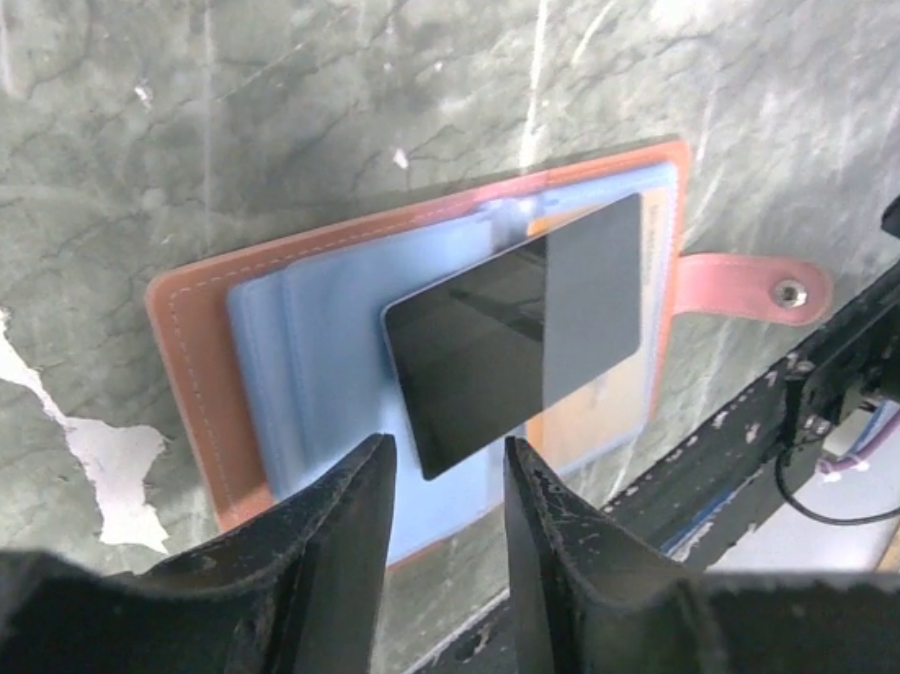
<question>How far apart sideways are the gripper tips and the card at pixel [516, 328], and in what direction, in inches?</question>
<answer>Right: 0.4in.</answer>
<question>How far forward, along the gripper's axis, is the card at pixel [516, 328] from the tips of the jaws?
A) 1.4in
B) 2.1in</question>
<answer>A)</answer>
<question>Does the holder at pixel [195, 345] appear on the right-hand side relative to the gripper?
A) Yes
B) No</question>
<answer>B)</answer>
<question>Please tell me the depth of the holder at pixel [195, 345] as seen from the camera.
A) 10.5in
B) 22.5in
C) 4.9in</question>
<answer>C)</answer>
